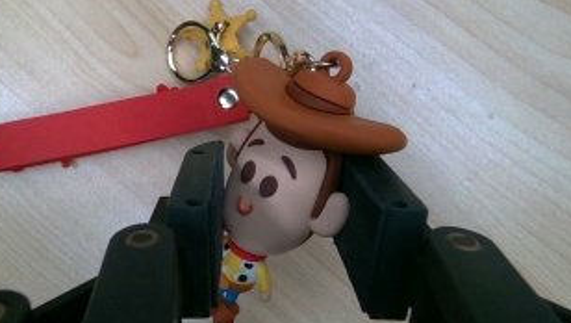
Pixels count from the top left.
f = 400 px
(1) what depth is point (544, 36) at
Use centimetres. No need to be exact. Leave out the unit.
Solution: 17
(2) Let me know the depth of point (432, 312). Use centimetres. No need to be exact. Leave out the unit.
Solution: 7
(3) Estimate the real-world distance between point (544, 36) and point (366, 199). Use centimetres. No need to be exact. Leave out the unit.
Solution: 13
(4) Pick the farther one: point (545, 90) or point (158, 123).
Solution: point (545, 90)
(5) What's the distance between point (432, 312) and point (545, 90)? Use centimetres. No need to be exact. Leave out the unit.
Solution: 14
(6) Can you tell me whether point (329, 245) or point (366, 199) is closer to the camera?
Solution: point (366, 199)
